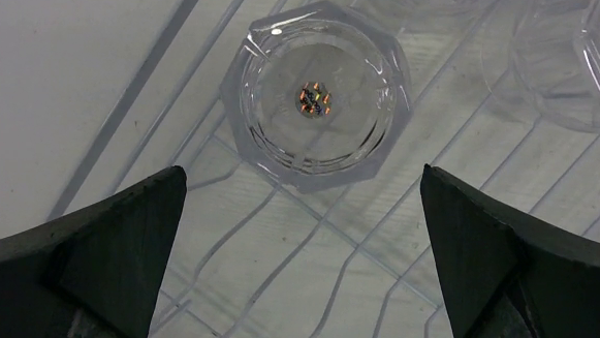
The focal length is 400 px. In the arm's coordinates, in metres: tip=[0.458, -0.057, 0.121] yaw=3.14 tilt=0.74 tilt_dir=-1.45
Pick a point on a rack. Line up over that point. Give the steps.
Rack: pixel (238, 311)
Where the gripper would land: (299, 194)
Error right in the image ≈ -0.062 m
Error up in the image ≈ -0.118 m
Image right, in the arm's axes = (cos(yaw), sin(yaw)) = (cos(3.14), sin(3.14)) = (-1.000, 0.002)
Image up, in the arm's axes = (-sin(yaw), cos(yaw)) = (-0.002, -1.000)
Move = error right × image right + error up × image up = -0.062 × (-1.000, 0.002) + (-0.118) × (-0.002, -1.000) = (0.062, 0.118) m
New position = tip + move = (0.458, -0.057) + (0.062, 0.118) = (0.520, 0.061) m
Length of the move = √(0.062² + 0.118²) = 0.133 m
Lined up before the move (within 0.02 m)? 0.133 ≥ 0.02, so no
